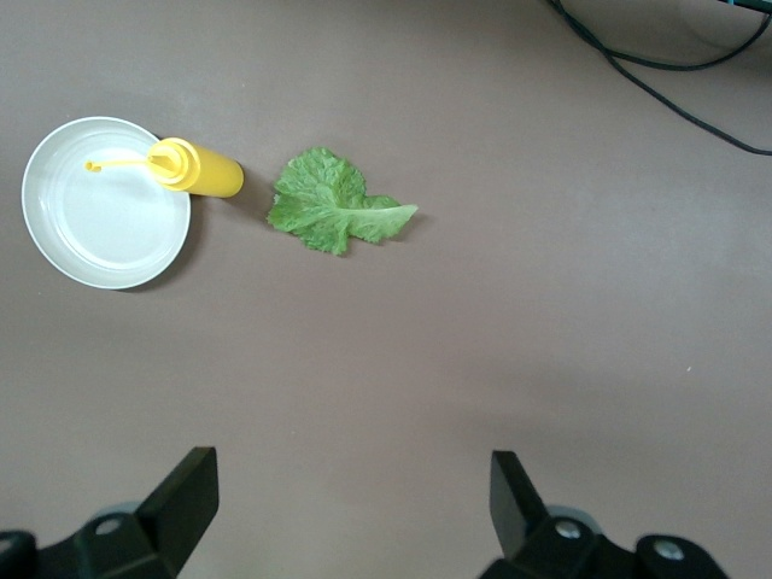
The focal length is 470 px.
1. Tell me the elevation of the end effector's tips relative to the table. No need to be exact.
approx. 42 cm
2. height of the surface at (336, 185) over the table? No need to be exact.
approx. 2 cm
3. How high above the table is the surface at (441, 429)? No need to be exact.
approx. 0 cm
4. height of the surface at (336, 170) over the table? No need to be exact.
approx. 2 cm
